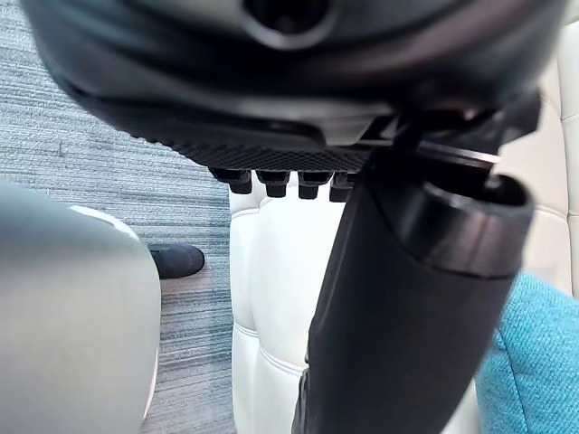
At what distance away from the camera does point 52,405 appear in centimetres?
15.1

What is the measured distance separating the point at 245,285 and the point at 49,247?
288 mm

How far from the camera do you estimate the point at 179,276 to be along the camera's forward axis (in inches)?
22.94

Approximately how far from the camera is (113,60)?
43 mm

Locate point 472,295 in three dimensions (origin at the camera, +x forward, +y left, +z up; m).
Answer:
(0.048, -0.030, -0.011)

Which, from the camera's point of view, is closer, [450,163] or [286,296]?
[450,163]

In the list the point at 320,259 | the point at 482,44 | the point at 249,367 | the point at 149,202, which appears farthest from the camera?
the point at 149,202

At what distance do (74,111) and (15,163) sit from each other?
5.67 inches

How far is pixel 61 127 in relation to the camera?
0.528m

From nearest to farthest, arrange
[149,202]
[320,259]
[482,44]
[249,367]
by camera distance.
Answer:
[482,44]
[320,259]
[249,367]
[149,202]

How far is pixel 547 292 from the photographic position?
179 millimetres

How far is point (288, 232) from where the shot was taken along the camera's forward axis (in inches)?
12.39

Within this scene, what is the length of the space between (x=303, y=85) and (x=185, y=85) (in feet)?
0.064

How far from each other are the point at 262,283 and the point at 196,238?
32.2cm

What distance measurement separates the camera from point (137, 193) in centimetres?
57.6

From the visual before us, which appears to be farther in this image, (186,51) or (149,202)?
(149,202)

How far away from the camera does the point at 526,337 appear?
0.167 m

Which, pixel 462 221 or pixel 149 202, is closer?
pixel 462 221

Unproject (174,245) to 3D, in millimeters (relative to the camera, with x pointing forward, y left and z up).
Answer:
(584, 275, -31)

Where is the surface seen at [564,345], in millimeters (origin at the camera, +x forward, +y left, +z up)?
(157, -155, -68)

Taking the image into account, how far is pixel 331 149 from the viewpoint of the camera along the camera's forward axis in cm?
6.1

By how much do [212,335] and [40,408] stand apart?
0.514m

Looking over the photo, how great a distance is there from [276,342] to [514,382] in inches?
9.52
